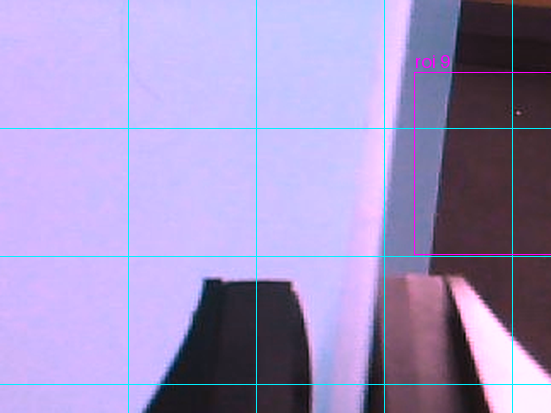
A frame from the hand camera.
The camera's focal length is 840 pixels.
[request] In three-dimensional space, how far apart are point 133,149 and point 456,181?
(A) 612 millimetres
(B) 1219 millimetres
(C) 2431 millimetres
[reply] (A)
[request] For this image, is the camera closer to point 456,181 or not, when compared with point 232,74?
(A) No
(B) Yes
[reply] (A)
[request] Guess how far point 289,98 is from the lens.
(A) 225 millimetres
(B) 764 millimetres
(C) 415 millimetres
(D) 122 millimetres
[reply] (A)
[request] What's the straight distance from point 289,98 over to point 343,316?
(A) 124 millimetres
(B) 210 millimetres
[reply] (A)
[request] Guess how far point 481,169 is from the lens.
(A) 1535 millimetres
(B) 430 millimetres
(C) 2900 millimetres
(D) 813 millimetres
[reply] (D)
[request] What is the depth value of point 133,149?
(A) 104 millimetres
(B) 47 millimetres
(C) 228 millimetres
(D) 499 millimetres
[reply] (C)
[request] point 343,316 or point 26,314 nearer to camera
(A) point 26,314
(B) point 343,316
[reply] (B)
